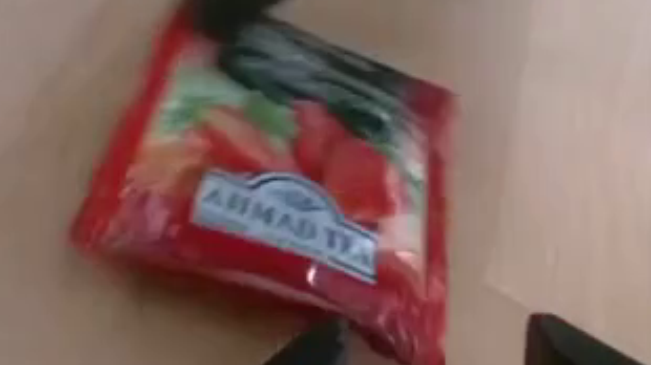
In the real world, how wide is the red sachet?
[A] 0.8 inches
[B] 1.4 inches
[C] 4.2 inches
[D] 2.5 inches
[D] 2.5 inches
